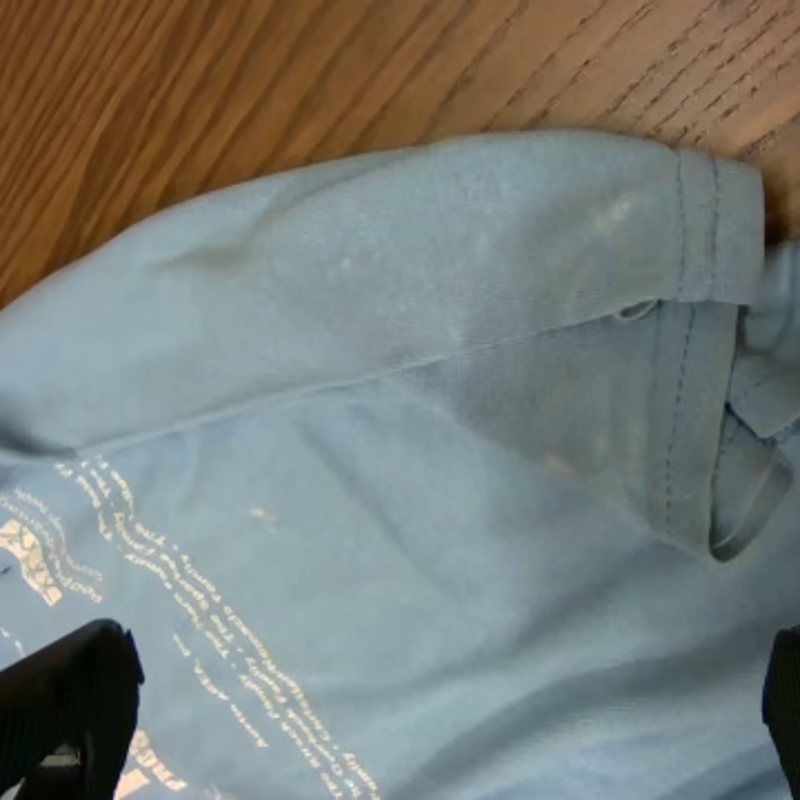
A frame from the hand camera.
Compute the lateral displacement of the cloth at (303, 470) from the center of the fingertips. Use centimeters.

left 4.7

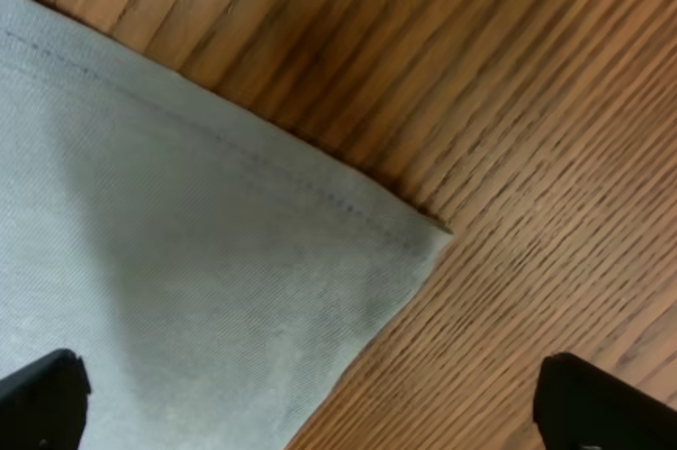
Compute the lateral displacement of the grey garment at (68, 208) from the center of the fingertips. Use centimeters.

left 6.2

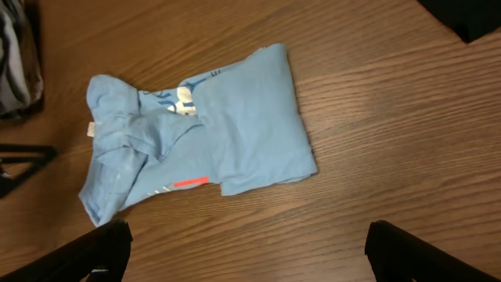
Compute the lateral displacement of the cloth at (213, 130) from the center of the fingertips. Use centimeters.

left 5.0

